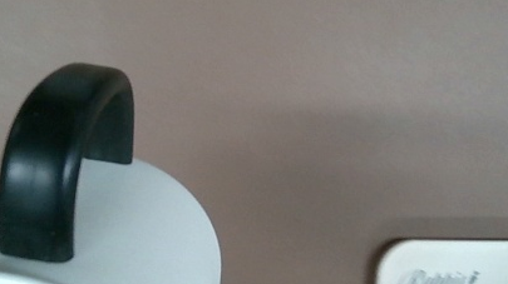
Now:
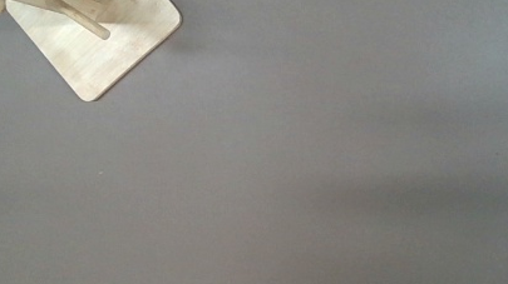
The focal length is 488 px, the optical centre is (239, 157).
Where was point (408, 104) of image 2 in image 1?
[188, 154]
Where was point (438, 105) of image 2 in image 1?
[226, 157]
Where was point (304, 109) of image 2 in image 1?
hidden
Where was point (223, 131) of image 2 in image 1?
out of view
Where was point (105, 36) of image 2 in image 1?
out of view
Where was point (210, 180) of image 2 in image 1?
out of view
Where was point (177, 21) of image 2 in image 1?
out of view
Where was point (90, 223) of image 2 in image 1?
out of view
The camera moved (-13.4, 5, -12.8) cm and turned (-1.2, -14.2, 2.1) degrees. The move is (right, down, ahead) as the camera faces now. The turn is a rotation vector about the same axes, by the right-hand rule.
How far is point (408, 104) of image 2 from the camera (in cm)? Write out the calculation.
In image 1: (188, 154)
Lens distortion: small
Corrected for the turn = (188, 154) rotated by (1.2, 14.2, -2.1) degrees = (309, 143)
Disparity in x = 309 - 408 = -99 px
Pixels from centre = 309 - 239 = 70 px
Depth = (focal length × move right - pixels from centre × move ahead) / disparity = (488 × (-13.4) - 70 × (-12.8)) / (-99) = (-6539.2 - (-896)) / (-99) = -5643.2 / (-99) = 57.0 cm
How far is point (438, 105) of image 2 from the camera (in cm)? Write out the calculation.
In image 1: (226, 157)
Lens distortion: small
Corrected for the turn = (226, 157) rotated by (1.2, 14.2, -2.1) degrees = (349, 145)
Disparity in x = 349 - 438 = -89 px
Pixels from centre = 349 - 239 = 110 px
Depth = (focal length × move right - pixels from centre × move ahead) / disparity = (488 × (-13.4) - 110 × (-12.8)) / (-89) = (-6539.2 - (-1408)) / (-89) = -5131.2 / (-89) = 57.7 cm
